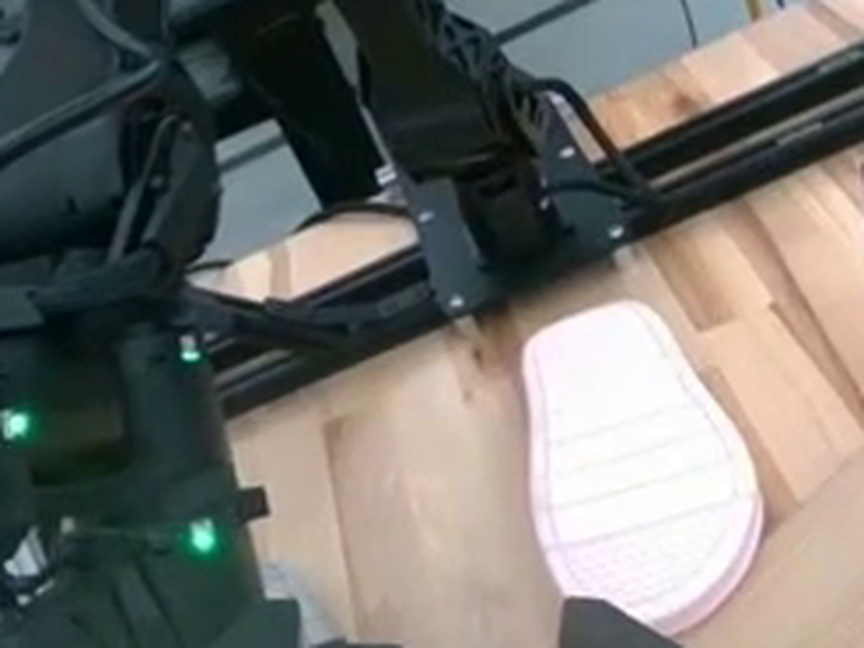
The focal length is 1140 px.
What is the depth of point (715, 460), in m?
0.51
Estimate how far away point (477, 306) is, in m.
0.73
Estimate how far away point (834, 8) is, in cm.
80.8
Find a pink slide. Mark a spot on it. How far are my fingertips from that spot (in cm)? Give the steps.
Where the fingertips would meet: at (448, 639), depth ≈ 10.9 cm
Pink slide: at (645, 481), depth ≈ 51.3 cm
Ahead = object depth − fingertip depth = 51.3 − 10.9 = 40.4 cm
Right of the fingertips ≈ 12.8 cm
Down from the fingertips ≈ -0.2 cm
Straight-line distance = √(ahead² + right² + down²) = √(40.4² + 12.8² + (-0.2)²) = 42.4 cm
